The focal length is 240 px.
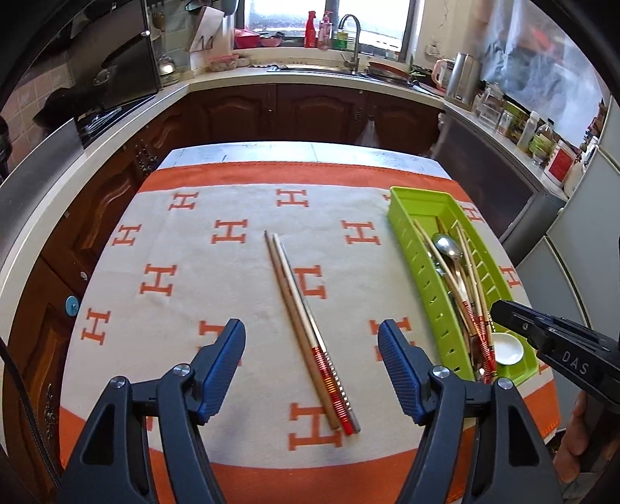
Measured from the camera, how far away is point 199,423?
0.198 ft

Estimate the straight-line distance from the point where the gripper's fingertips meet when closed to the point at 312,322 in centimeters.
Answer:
10.2

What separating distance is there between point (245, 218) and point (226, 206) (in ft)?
0.139

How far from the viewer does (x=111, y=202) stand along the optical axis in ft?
1.258

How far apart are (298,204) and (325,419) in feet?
0.906

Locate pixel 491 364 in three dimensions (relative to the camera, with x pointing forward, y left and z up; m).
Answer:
(0.175, -0.188, -0.104)

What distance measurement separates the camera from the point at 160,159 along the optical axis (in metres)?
0.581

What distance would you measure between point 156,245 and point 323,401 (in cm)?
27.7

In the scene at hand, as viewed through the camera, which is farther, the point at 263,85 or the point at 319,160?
the point at 263,85

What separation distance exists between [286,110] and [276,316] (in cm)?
86.8

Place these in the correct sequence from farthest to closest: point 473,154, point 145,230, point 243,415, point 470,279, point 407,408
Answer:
point 473,154 → point 145,230 → point 470,279 → point 243,415 → point 407,408

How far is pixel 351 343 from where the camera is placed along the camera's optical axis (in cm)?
22.1

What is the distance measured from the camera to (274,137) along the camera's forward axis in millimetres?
885

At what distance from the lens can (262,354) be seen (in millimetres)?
208

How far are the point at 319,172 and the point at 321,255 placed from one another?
0.626ft

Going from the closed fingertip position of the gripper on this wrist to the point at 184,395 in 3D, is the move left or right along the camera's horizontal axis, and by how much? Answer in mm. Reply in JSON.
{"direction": "left", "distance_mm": 42}

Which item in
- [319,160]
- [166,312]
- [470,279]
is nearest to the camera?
[166,312]

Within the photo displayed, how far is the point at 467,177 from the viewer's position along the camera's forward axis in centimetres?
72.0

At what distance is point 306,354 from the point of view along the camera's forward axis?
8.21 inches

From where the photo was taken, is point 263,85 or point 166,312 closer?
point 166,312

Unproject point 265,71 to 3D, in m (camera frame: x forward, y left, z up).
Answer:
(0.729, 0.175, 0.782)

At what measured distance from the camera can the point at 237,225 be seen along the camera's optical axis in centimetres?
30.5

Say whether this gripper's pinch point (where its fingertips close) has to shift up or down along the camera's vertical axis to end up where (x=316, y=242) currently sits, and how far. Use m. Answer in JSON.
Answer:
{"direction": "up", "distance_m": 0.061}

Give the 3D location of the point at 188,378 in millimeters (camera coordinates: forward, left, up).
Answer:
(70, 43, -41)

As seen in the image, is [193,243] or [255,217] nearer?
[193,243]

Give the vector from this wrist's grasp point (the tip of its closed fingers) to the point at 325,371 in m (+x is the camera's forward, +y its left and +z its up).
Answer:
(0.067, -0.016, -0.062)

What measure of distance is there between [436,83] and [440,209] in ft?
3.685
